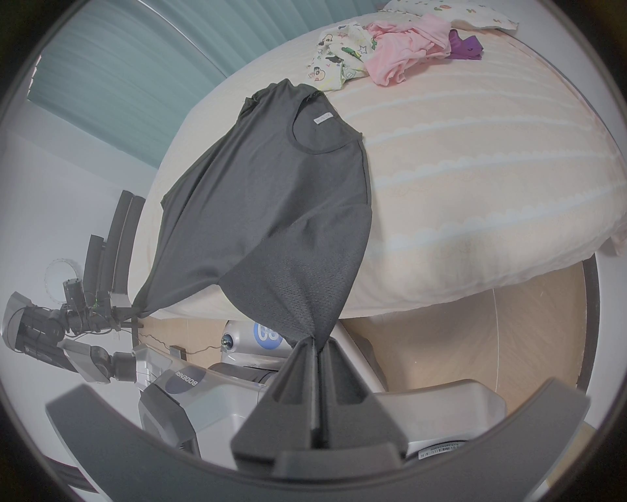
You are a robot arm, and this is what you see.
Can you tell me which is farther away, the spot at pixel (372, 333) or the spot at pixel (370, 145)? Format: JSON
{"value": "spot at pixel (372, 333)"}
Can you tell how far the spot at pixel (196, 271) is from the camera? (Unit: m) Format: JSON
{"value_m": 0.275}
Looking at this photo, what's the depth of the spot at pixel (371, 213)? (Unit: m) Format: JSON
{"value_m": 0.168}
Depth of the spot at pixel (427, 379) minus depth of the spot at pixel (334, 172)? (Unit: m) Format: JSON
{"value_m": 0.200}
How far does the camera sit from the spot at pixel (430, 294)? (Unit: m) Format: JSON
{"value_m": 0.154}
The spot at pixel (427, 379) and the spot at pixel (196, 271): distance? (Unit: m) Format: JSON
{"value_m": 0.724}
